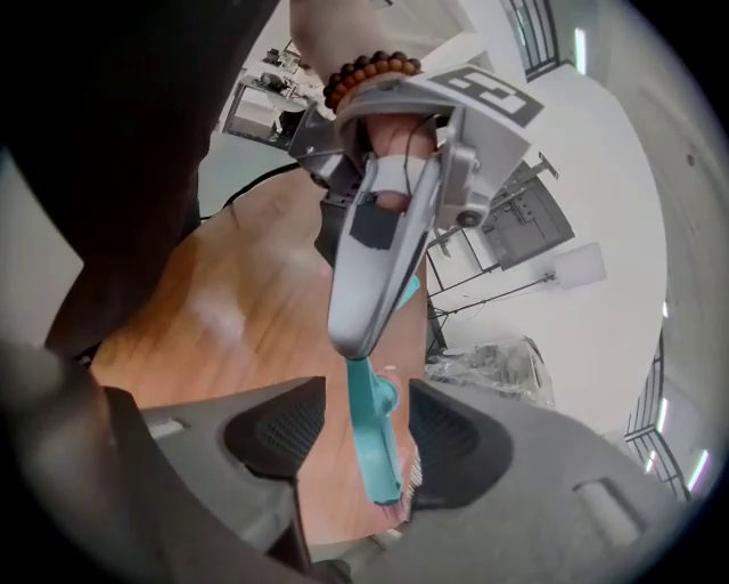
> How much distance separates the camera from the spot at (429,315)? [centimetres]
179.4cm
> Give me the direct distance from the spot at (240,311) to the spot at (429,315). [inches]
71.4in
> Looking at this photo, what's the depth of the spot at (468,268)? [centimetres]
146.9cm
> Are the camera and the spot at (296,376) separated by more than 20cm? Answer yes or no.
yes
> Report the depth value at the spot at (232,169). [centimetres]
100.5cm
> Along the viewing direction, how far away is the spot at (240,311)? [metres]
0.218m
